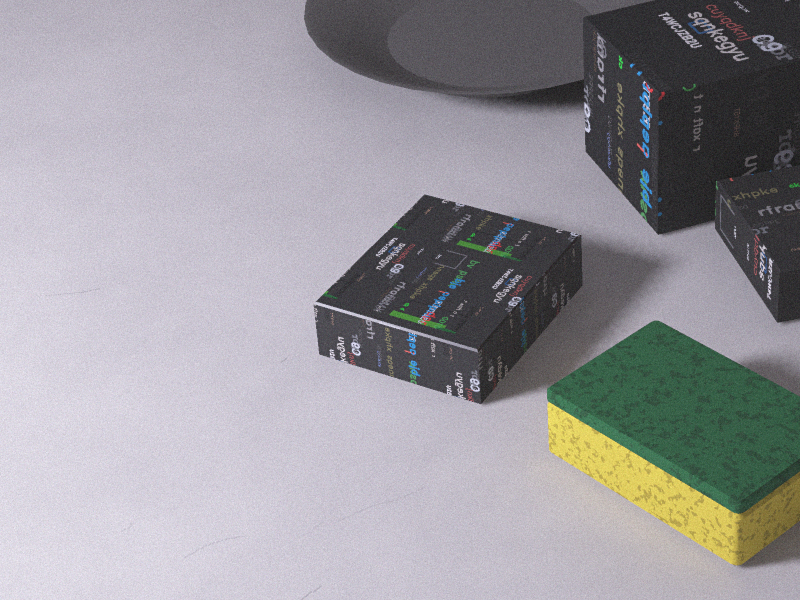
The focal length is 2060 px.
am i right that the point at (555,61) is further from camera than the sponge at pixel (684,438)

Yes

For the point at (687,528) and the point at (570,15), whose distance to the camera is larger?

The point at (570,15)

The point at (570,15) is how far from the point at (793,579)?

Approximately 426 mm

What is the true 3D distance from the point at (687,528) to the sponge at pixel (684,438)?

Approximately 32 mm

